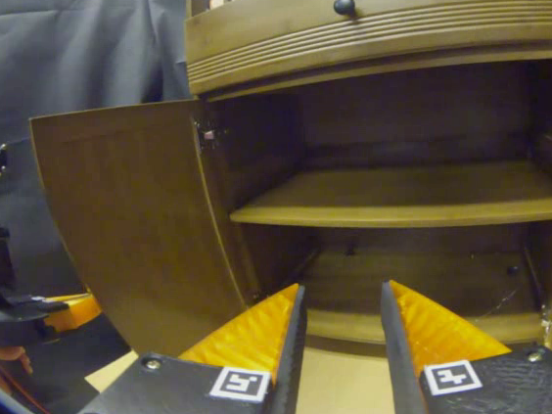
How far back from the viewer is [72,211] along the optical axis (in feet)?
1.024

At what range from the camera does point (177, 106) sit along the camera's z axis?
39.7cm

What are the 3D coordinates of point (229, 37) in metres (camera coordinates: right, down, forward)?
(-0.070, -0.240, 0.351)

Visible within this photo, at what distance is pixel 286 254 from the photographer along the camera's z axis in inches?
26.91

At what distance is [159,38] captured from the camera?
78.7 centimetres

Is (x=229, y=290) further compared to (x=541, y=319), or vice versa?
(x=229, y=290)

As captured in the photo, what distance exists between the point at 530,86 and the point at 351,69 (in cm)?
39.6

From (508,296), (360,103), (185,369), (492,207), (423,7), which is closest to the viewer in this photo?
(185,369)

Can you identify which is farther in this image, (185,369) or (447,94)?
(447,94)

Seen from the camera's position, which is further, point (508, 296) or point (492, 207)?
point (508, 296)

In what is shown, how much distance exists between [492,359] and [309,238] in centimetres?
71.8

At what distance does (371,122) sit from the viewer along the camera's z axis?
62.4cm

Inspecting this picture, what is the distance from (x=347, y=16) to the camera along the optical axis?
266mm

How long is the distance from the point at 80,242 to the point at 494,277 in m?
0.694

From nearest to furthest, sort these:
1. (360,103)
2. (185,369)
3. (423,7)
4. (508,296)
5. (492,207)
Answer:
(185,369) < (423,7) < (492,207) < (508,296) < (360,103)

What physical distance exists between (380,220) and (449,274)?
341 mm

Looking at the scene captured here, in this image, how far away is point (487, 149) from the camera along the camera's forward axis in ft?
1.674

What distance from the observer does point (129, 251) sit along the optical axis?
376 millimetres

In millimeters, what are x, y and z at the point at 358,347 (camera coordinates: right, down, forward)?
(136, 301, 522)

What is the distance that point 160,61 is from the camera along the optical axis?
0.800 meters

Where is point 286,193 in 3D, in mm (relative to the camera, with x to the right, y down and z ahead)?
(18, -28, 571)

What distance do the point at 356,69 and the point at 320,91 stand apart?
1.277 feet

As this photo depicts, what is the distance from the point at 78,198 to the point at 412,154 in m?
0.593
